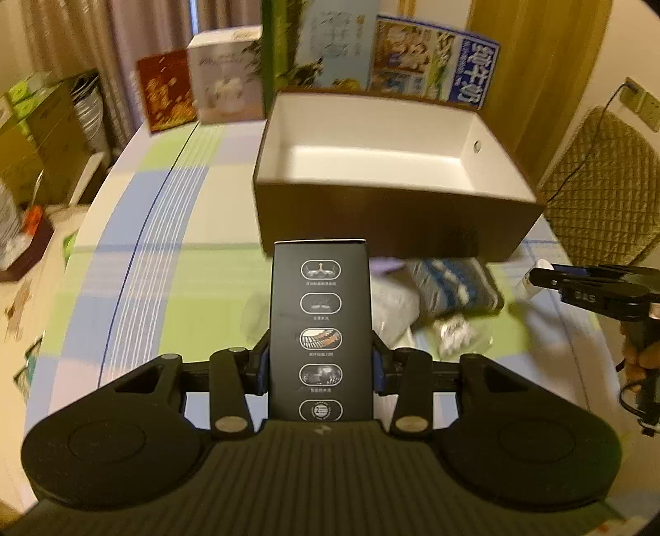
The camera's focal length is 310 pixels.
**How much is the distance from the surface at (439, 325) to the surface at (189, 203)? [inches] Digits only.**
15.0

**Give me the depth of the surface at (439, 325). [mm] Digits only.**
307

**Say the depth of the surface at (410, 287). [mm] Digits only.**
314

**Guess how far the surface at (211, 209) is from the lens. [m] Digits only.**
0.422

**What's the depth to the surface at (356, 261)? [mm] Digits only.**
131

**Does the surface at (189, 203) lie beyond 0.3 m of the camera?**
Yes

